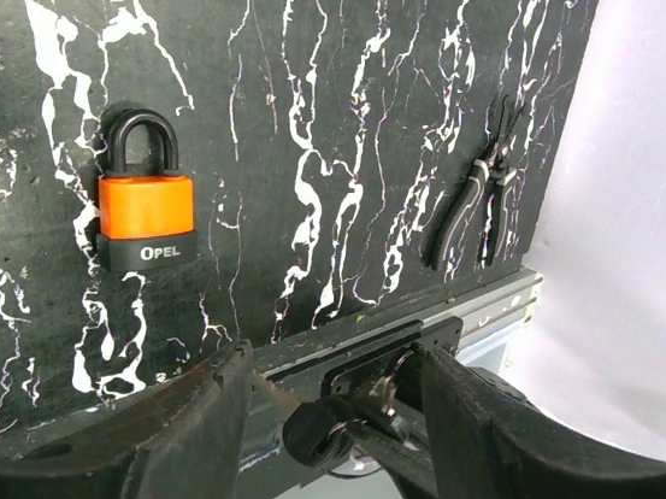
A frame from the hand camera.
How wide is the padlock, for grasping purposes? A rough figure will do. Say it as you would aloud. four centimetres
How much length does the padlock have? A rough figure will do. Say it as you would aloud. seven centimetres
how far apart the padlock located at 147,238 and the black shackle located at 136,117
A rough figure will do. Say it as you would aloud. five centimetres
